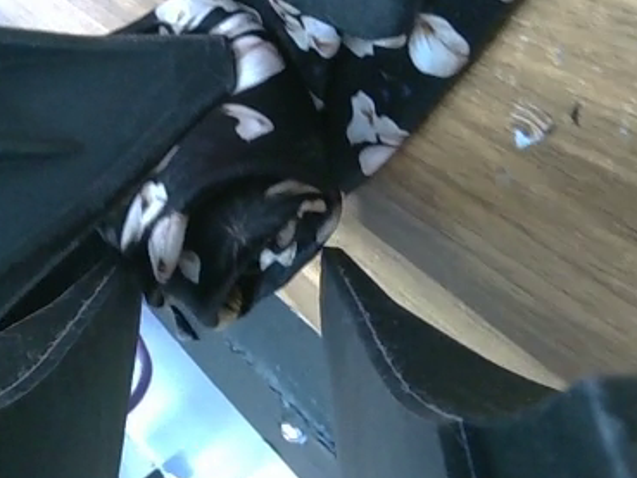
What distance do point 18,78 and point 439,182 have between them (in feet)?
0.271

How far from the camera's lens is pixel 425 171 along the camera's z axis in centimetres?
13.3

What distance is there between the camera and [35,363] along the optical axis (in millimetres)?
85

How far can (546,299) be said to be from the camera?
5.01 inches

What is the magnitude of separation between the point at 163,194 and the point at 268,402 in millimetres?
188

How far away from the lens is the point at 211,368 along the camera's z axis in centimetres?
32.9

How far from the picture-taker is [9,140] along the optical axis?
115 millimetres

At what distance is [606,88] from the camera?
94 millimetres

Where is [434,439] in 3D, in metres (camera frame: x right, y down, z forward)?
(0.009, 0.016, 0.058)

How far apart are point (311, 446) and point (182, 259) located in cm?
16.7

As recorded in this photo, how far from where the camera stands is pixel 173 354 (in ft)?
1.257

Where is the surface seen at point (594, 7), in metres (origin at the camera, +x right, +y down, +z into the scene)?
(0.036, -0.030, 0.088)

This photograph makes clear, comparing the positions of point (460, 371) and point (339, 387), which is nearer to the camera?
point (460, 371)

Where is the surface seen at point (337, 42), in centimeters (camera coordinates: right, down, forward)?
(0.3, -3.5, 11.7)

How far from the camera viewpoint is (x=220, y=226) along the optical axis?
0.122m

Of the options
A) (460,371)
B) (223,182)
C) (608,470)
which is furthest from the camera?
(223,182)

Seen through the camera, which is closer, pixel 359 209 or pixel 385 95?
pixel 385 95

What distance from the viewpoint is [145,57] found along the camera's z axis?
125mm

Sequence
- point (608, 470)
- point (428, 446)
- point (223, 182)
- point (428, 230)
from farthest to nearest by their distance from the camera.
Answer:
point (428, 230), point (223, 182), point (428, 446), point (608, 470)

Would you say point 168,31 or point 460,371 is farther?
point 168,31

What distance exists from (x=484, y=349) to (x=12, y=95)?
11.0cm

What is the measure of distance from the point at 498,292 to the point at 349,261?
0.029 metres
